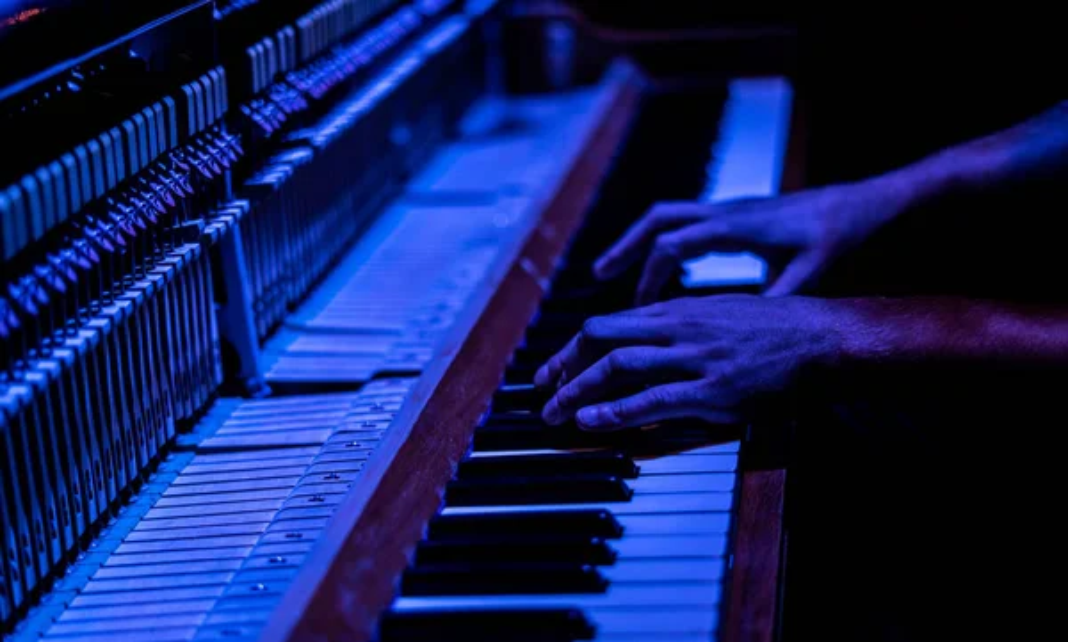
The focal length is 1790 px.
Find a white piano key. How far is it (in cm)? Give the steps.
Pixel: (581, 600)
Edge pixels: (392, 607), (720, 593)
Span in the image = sqrt((720 - 392)^2 + (607 - 593)^2) = 328 px
Real span: about 14.2 cm
Distance from the camera = focal length * real span / span in the image = 1790 * 14.2 / 328 = 77.5 cm
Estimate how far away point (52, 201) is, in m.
0.78
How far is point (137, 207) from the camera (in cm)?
86.7
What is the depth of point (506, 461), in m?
0.89
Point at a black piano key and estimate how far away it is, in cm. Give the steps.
Pixel: (502, 578)
Edge pixels: (401, 580), (607, 580)
Span in the image = 607 - 401 = 206 px
Real span: about 9.1 cm
Distance from the camera = focal length * real span / span in the image = 1790 * 9.1 / 206 = 79.1 cm
